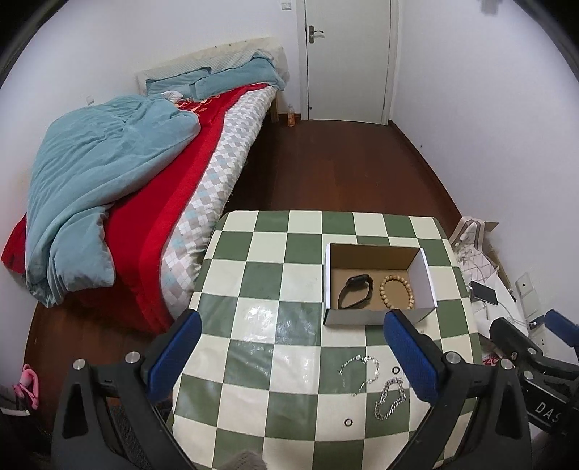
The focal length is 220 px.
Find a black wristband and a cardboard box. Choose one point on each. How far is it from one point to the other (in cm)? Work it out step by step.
Black wristband: at (354, 283), depth ≈ 38.1 cm
Cardboard box: at (344, 261), depth ≈ 40.9 cm
Difference in the image plane ≈ 3.9 cm
Depth difference = 40.9 - 38.1 = 2.8 cm
Total distance = sqrt(difference in the image plane^2 + depth difference^2) = sqrt(3.9^2 + 2.8^2) = 4.8 cm
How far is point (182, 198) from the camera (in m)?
0.532
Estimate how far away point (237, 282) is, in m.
0.418
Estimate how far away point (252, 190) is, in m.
1.326
